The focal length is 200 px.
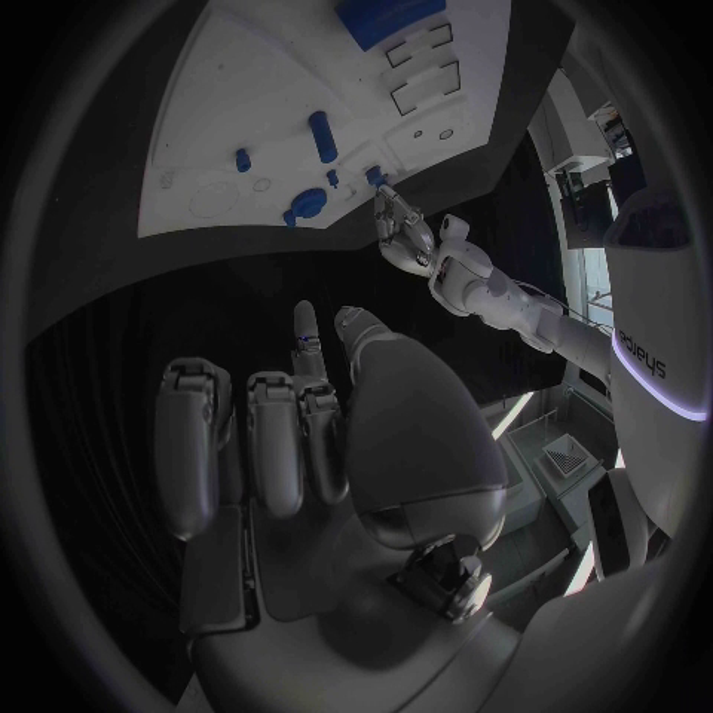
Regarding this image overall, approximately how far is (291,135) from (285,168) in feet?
0.22

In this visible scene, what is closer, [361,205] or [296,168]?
[296,168]

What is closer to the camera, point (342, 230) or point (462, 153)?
point (462, 153)

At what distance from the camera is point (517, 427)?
2249 mm

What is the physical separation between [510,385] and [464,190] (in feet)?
3.94

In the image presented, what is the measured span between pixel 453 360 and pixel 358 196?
3.365 ft

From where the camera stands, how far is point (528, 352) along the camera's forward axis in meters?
1.07

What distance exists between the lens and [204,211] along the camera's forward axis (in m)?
0.19

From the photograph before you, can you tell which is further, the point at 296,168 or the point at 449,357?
the point at 449,357

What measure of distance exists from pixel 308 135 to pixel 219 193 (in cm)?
12.0

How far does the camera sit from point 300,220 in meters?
0.36

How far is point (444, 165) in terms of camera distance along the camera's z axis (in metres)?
0.31

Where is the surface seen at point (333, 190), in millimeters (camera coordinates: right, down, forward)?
(-31, -227, 299)

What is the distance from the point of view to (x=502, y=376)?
114.6cm

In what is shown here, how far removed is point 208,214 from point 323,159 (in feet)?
0.57

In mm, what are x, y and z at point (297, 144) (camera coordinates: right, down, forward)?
(-54, -171, 154)

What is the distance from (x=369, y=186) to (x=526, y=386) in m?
1.59

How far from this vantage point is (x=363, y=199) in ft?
1.24

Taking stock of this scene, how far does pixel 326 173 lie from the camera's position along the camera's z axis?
0.794 ft

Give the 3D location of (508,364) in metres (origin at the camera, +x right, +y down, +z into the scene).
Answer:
(1.073, 0.049, 1.116)

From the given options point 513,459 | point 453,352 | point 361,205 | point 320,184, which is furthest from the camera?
point 513,459

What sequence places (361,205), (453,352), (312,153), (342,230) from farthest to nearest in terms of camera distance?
(453,352), (342,230), (361,205), (312,153)

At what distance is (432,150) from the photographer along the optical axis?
0.24 metres
